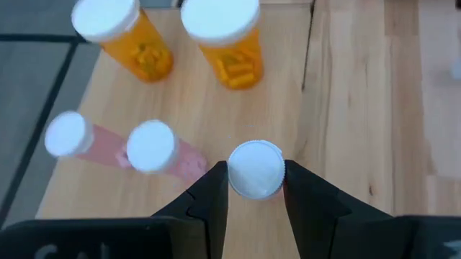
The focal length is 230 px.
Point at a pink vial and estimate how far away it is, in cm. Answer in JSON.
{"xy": [160, 154], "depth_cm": 11.5}
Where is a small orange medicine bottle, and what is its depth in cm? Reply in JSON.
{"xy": [220, 21], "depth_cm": 12.7}
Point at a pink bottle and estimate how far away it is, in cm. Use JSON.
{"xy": [79, 139], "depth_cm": 12.7}
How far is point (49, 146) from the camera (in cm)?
12.9
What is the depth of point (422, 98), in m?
0.293
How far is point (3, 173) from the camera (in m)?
1.336
